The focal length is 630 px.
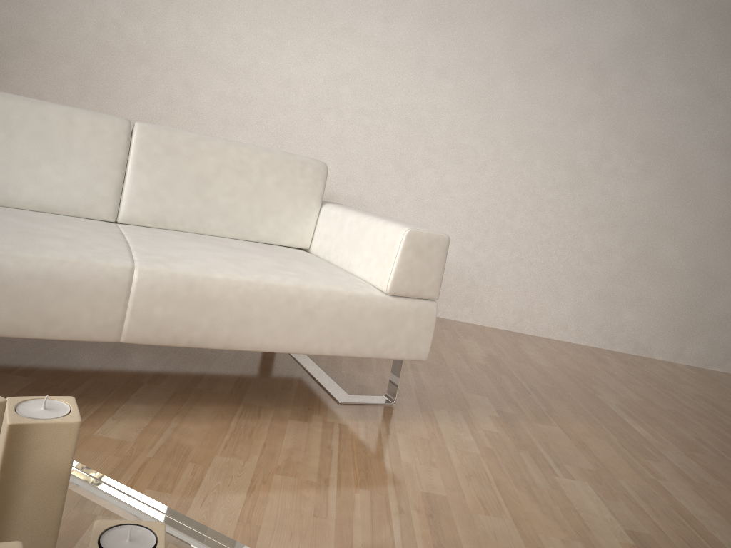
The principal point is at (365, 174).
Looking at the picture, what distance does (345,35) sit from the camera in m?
3.65

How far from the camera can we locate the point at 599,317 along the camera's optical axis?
3.67m

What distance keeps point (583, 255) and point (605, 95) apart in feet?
3.12

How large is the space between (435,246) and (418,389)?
2.16ft

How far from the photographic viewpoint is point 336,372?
7.31 ft

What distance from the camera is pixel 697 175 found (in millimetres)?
3694

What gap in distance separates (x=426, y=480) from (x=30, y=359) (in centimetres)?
116

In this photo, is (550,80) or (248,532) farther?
(550,80)

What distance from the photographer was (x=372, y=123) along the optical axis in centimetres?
365

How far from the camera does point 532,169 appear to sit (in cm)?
367

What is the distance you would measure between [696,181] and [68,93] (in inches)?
146

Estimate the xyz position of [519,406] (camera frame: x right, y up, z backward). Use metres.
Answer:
(0.55, -0.84, -2.25)

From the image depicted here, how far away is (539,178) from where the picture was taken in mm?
3672

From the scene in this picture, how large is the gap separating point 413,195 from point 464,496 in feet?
7.45

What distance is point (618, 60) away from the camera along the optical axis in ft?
12.1

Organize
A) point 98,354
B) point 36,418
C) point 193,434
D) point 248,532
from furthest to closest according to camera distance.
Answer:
point 98,354
point 193,434
point 248,532
point 36,418

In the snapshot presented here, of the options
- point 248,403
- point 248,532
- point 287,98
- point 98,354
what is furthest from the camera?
point 287,98

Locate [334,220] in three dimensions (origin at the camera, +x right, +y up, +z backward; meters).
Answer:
(-0.11, -0.16, -2.24)

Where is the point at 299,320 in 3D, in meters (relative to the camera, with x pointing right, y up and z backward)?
(-0.18, -0.39, -1.68)

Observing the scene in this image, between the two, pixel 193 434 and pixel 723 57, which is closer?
pixel 193 434

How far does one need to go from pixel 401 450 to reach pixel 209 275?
69cm

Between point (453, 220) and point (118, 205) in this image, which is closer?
point (118, 205)

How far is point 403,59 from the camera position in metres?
3.66
